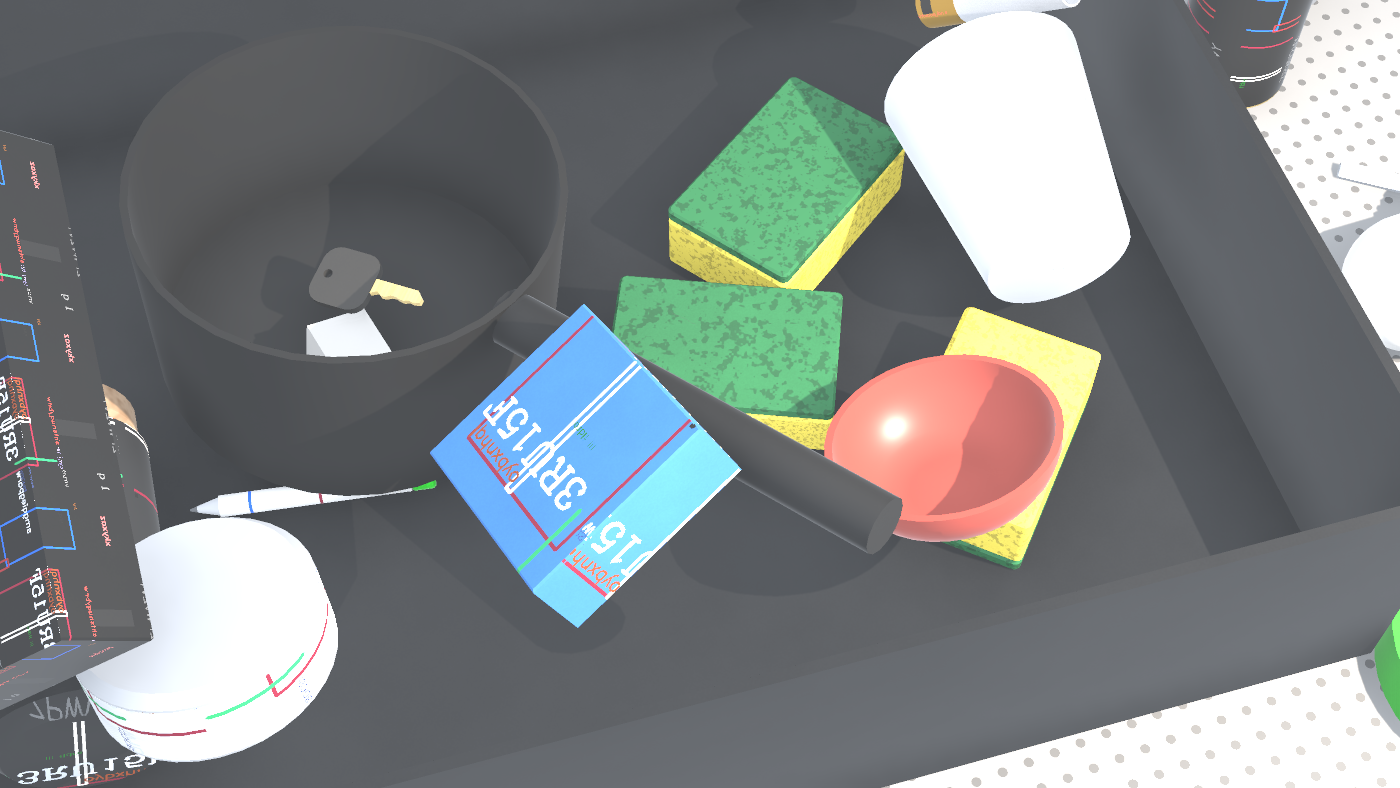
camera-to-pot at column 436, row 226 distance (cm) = 85.2
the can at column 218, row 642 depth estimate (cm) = 63.0
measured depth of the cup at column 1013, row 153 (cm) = 76.4
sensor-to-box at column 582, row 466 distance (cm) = 64.9
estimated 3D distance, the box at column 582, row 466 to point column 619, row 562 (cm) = 3.5
